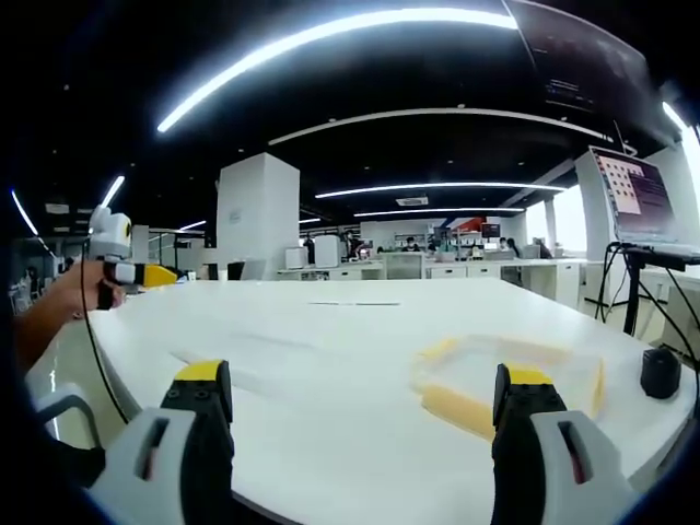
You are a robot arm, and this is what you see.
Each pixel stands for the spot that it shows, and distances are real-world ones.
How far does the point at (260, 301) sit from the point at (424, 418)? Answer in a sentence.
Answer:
The estimated distance from the point at (260, 301) to the point at (424, 418) is 2.3 feet.
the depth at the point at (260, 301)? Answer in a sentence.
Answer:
Seen from the camera, the point at (260, 301) lies at a depth of 2.4 feet.
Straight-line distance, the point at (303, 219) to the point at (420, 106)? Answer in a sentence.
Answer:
A straight line from the point at (303, 219) to the point at (420, 106) would be 13.1 feet long.
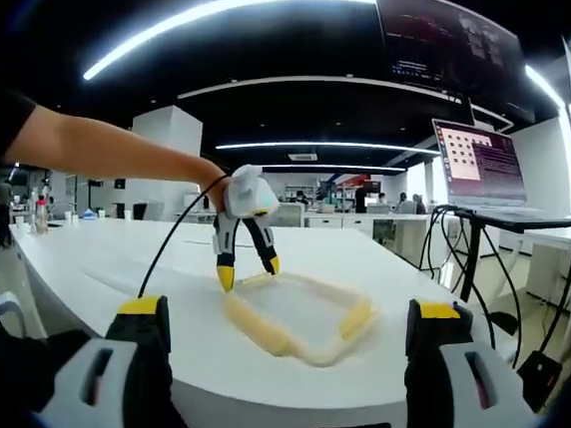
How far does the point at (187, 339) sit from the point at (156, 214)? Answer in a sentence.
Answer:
The estimated distance from the point at (187, 339) to the point at (156, 214) is 7.5 feet.
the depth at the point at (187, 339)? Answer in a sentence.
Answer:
Seen from the camera, the point at (187, 339) lies at a depth of 0.6 feet.
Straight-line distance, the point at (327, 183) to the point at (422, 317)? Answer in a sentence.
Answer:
A straight line from the point at (327, 183) to the point at (422, 317) would be 17.6 feet long.
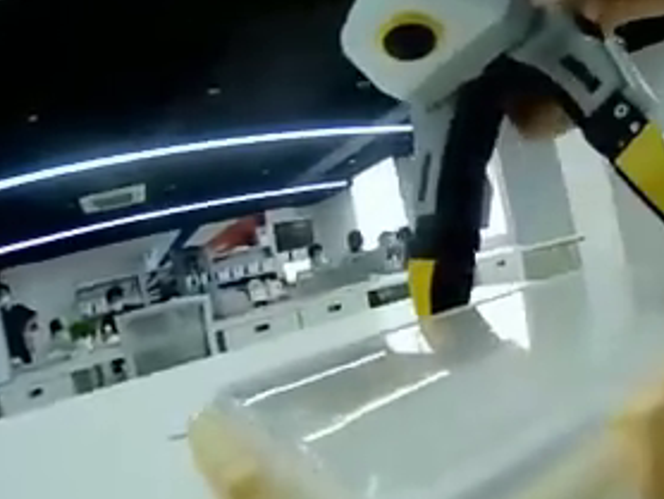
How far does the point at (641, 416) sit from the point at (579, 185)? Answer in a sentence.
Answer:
The estimated distance from the point at (641, 416) to the point at (579, 185) is 15.4 feet.
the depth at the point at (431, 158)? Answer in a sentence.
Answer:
Seen from the camera, the point at (431, 158) lies at a depth of 0.8 feet.
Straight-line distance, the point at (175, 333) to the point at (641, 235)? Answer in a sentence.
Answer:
A straight line from the point at (175, 333) to the point at (641, 235) would be 14.4 feet long.
